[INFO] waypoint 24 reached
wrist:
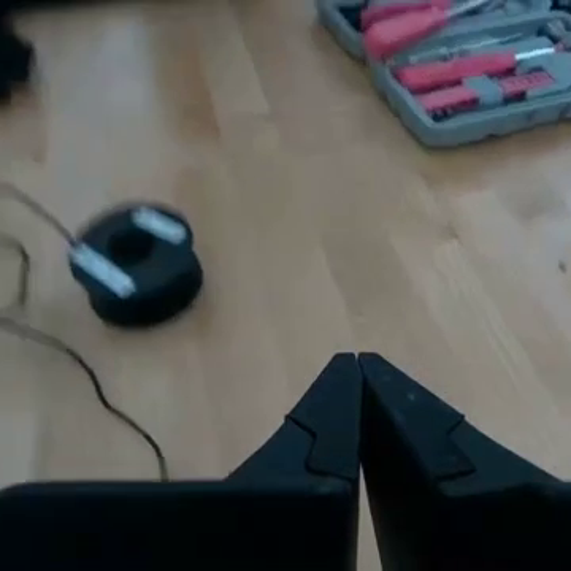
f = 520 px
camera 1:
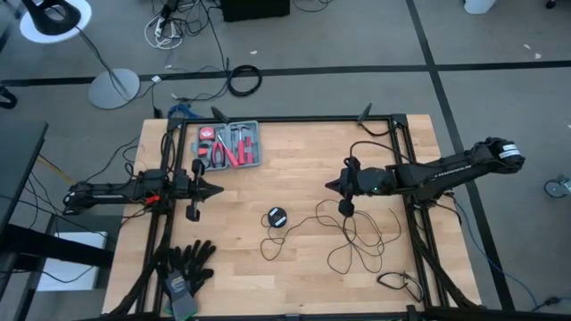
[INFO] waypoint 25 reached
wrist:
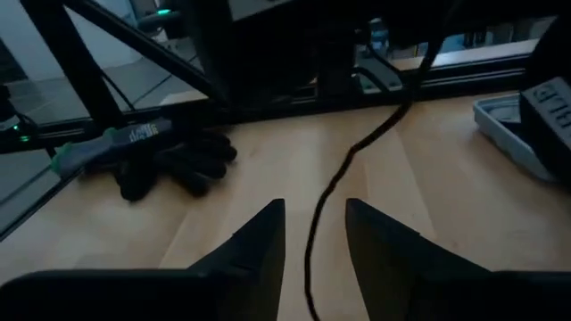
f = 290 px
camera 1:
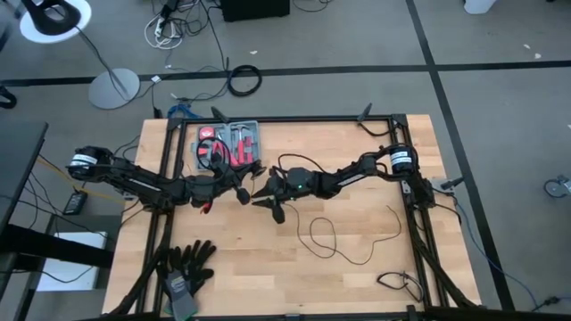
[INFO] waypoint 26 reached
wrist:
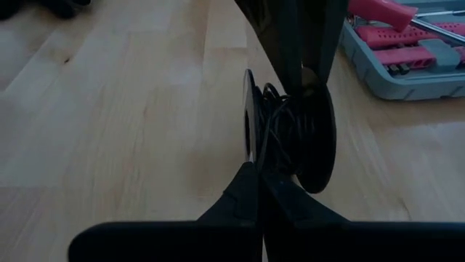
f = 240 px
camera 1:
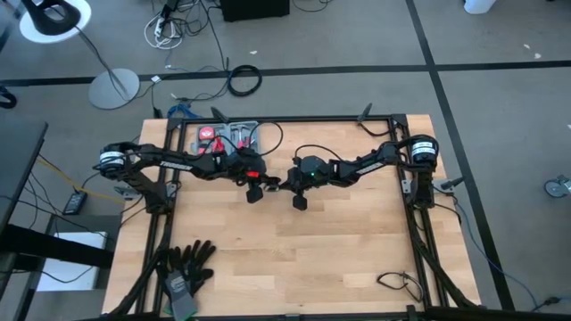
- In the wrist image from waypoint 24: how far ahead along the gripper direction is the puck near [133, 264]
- Roughly 16.3 cm.
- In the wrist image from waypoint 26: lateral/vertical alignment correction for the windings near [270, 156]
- Go 0.7 cm to the right and 0.5 cm up.
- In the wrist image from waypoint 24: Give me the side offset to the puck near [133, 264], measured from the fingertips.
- 10.4 cm to the left, approximately.
